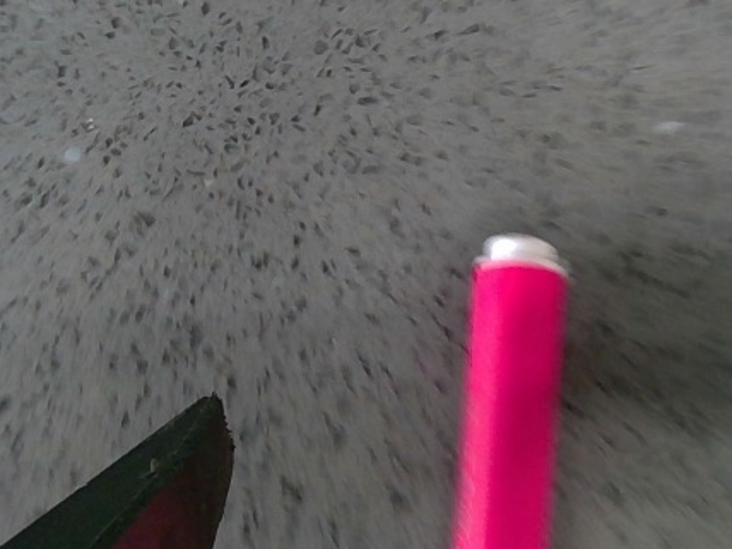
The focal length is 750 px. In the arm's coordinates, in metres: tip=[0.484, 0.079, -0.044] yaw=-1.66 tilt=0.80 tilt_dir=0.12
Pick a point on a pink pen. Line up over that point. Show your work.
Pink pen: pixel (503, 435)
Spot straight below the gripper: (549, 422)
Offset right in the image ~ -0.008 m
Offset up in the image ~ -0.003 m
Image right, in the arm's axes = (cos(yaw), sin(yaw)) = (cos(-1.66), sin(-1.66)) = (-0.089, -0.996)
Image up, in the arm's axes = (-sin(yaw), cos(yaw)) = (0.996, -0.089)
Move = offset right * image right + offset up * image up = -0.008 * (-0.089, -0.996) + (-0.003) * (0.996, -0.089) = (-0.002, 0.008) m
Goal = tip + move = (0.484, 0.079) + (-0.002, 0.008) = (0.482, 0.087) m
Distance to move = sqrt((-0.002)**2 + 0.008**2) = 0.008 m
Lined up before the move (within 0.02 m)? 0.008 < 0.02, so yes
